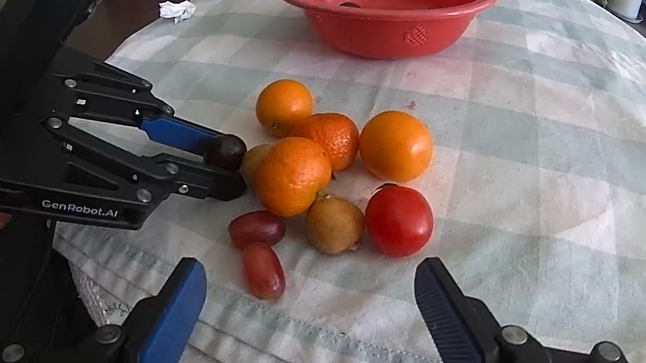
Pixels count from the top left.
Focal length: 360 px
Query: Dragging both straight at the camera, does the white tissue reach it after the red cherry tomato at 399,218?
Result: yes
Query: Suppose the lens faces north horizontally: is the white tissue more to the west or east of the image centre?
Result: west
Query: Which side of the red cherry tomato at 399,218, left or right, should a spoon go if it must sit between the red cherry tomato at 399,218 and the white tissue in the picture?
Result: left
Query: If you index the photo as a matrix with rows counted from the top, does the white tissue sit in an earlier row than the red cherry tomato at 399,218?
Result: yes
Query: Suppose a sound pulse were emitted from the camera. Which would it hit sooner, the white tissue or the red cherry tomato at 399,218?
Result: the red cherry tomato
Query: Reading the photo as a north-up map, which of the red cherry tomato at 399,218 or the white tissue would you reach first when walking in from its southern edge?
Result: the red cherry tomato
